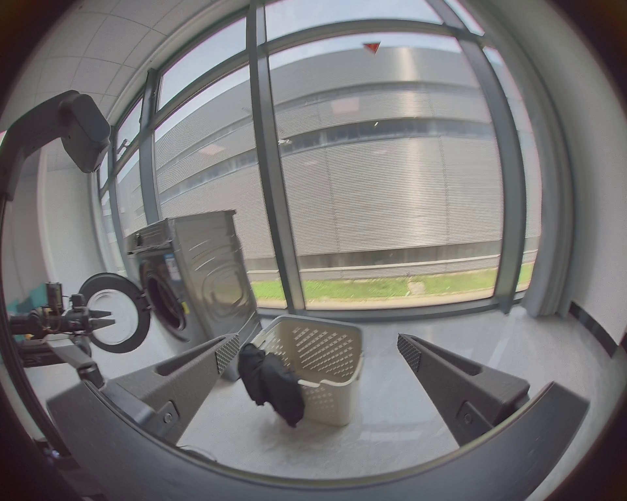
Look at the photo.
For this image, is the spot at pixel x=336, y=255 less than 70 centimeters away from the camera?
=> no
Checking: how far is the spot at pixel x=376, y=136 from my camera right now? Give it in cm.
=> 79.4 centimeters
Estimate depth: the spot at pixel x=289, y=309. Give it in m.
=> 1.082 meters
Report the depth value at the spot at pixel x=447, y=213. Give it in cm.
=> 81.9 centimeters
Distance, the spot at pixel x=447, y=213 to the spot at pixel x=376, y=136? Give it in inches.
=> 23.5 inches
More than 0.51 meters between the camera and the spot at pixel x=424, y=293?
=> yes
